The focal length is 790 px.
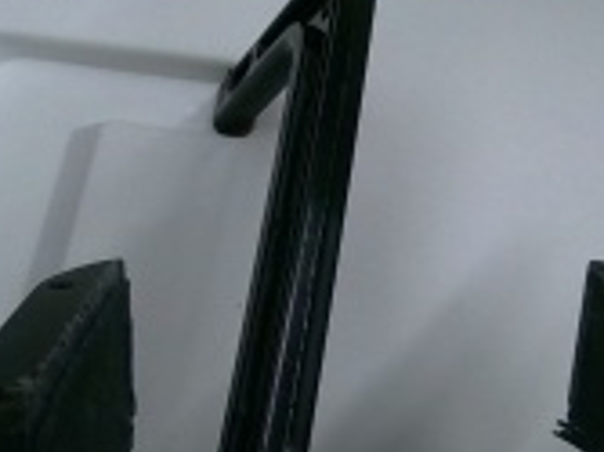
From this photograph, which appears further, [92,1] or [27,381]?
[92,1]

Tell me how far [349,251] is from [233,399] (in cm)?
6.0

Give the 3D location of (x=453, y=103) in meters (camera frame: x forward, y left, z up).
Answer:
(0.159, -0.030, 0.024)

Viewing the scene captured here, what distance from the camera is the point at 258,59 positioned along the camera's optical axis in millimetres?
138

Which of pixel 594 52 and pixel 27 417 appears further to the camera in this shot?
pixel 594 52

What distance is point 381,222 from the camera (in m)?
0.149

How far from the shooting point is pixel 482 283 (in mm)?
145

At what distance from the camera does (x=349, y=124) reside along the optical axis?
4.09 inches

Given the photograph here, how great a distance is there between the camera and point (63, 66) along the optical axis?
0.162 meters

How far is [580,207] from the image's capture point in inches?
5.94

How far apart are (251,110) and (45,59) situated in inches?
1.94

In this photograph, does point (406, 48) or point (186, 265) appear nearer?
point (186, 265)

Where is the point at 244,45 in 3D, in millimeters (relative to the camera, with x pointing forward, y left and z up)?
(160, 12, 36)

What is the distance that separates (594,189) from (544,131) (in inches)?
0.59

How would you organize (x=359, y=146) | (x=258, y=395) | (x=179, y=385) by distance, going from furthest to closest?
1. (x=359, y=146)
2. (x=179, y=385)
3. (x=258, y=395)

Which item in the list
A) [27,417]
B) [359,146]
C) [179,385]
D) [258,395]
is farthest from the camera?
[359,146]

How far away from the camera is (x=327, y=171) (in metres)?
0.100

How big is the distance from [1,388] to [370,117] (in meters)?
0.103

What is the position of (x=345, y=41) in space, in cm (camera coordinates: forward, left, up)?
(10.8, -0.6, 2.5)

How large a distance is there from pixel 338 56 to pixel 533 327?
66 mm

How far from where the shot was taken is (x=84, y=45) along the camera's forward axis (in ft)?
0.526

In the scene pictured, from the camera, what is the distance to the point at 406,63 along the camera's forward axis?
6.38 inches

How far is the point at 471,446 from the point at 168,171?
0.074 meters
